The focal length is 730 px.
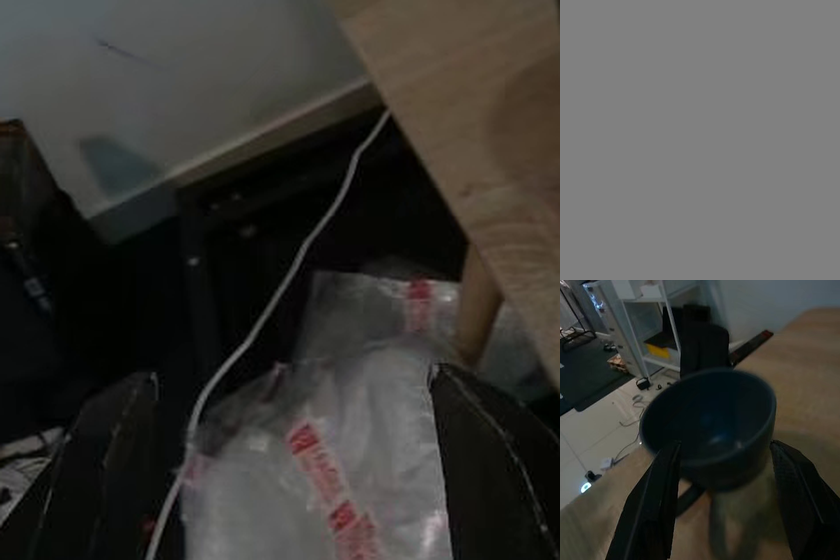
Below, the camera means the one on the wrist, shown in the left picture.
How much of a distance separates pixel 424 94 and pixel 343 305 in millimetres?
704

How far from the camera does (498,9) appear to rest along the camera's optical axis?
0.34 meters

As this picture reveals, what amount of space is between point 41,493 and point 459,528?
2.13 inches

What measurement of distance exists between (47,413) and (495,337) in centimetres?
66.0

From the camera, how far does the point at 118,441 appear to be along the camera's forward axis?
86mm

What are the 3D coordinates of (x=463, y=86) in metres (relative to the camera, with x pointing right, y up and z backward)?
(0.078, 0.083, -0.317)

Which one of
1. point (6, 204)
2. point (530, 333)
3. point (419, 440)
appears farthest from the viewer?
point (6, 204)

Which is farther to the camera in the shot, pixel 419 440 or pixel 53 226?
pixel 53 226

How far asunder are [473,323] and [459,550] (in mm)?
647

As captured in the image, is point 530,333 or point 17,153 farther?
point 17,153

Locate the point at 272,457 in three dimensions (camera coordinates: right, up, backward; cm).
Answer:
(-0.9, -19.1, -77.4)

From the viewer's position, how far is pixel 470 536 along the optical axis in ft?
0.30

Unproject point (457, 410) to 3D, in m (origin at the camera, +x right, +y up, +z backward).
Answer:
(0.024, -0.018, -0.101)

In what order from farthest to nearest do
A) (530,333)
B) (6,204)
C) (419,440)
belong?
(6,204) > (419,440) > (530,333)

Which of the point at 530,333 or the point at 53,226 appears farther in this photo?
the point at 53,226

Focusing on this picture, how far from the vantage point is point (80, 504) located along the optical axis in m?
0.07

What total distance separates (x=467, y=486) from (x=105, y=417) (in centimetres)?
4.8

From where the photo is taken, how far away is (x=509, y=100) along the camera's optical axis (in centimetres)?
30.3

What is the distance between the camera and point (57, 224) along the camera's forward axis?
1058 millimetres

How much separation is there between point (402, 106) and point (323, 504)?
1.636 ft

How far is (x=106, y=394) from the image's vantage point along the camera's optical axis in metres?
0.10

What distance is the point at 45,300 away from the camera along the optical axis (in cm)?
94.2

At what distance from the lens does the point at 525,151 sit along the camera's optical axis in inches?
11.17
